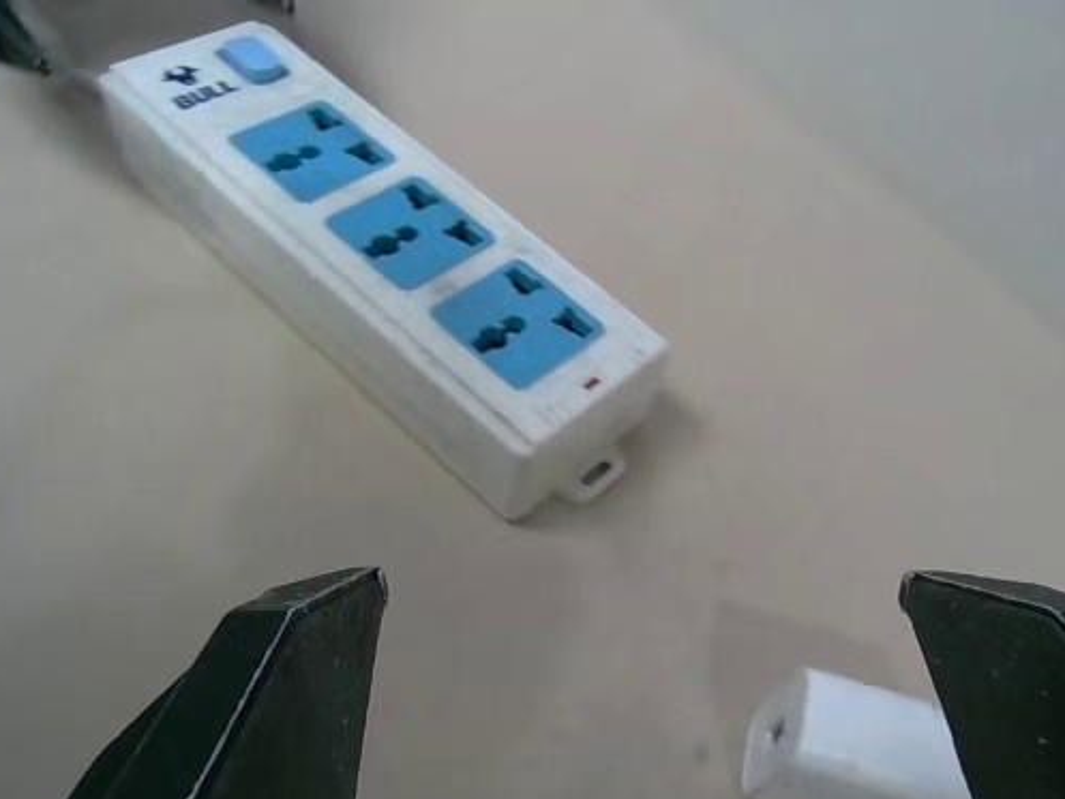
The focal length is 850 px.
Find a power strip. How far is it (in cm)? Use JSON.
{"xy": [448, 311], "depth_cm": 21.8}
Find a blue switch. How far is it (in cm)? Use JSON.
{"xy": [249, 54], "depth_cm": 24.7}
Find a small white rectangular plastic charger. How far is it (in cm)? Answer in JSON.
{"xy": [849, 755], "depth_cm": 18.1}
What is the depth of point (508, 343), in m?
0.22
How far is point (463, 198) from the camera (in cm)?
24.1
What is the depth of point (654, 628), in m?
0.22
